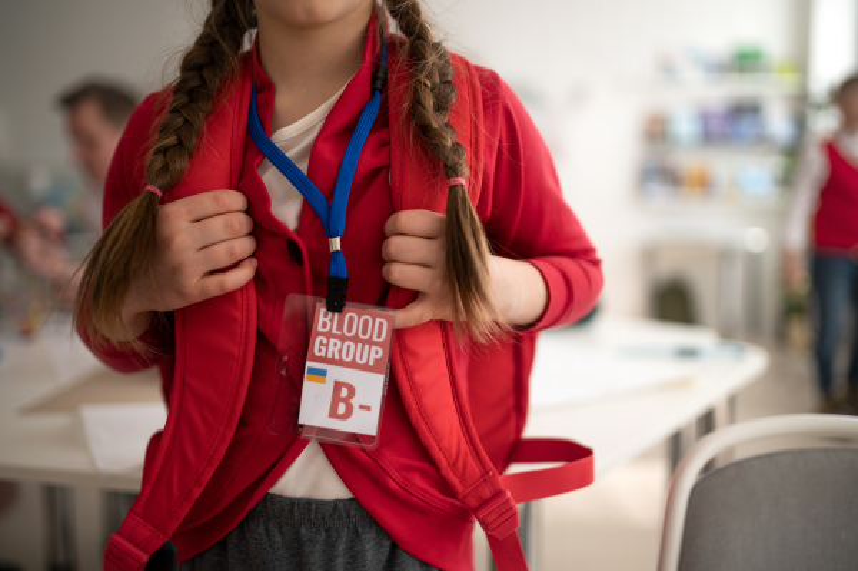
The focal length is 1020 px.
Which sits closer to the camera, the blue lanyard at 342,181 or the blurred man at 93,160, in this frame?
The blue lanyard.
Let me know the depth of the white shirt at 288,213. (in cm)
Around 79.5 cm.
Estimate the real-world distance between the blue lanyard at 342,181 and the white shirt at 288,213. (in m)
Around 0.058 m.
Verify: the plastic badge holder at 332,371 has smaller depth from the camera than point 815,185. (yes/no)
Yes.
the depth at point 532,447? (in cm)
Around 91.9 cm.
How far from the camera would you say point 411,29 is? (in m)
Around 0.823 m.
